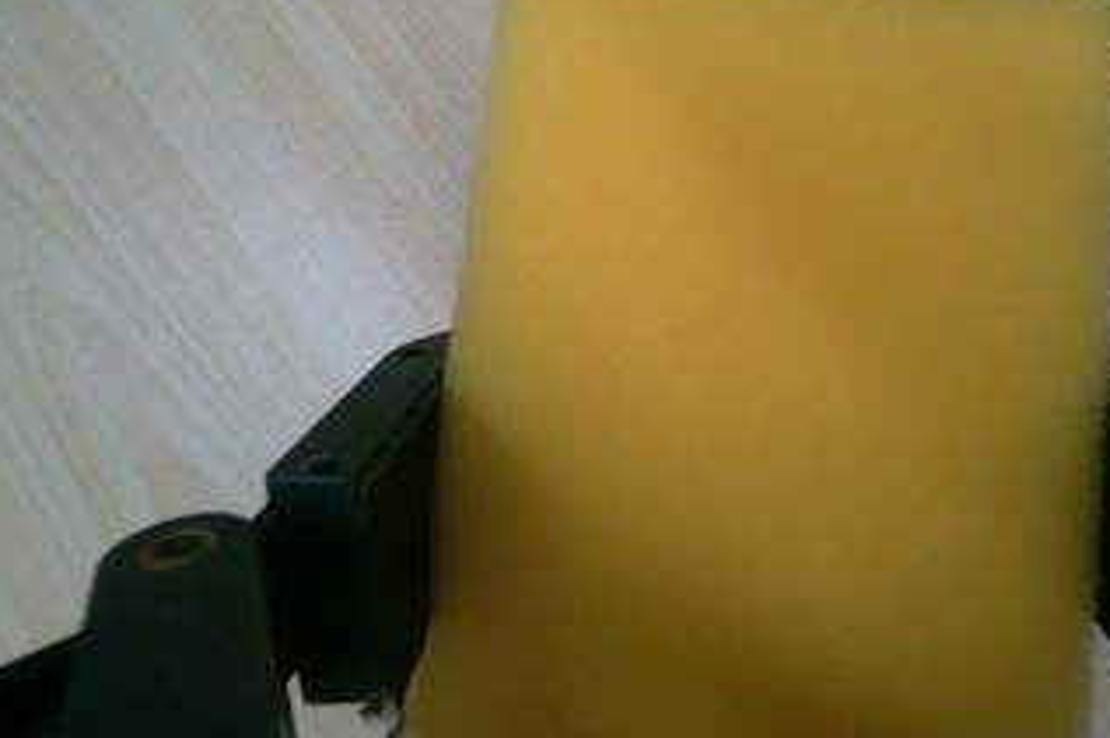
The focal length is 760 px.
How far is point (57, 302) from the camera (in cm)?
15.2
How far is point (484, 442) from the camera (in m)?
0.071
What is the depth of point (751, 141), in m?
0.068
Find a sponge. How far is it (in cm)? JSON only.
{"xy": [786, 355], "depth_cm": 6.8}
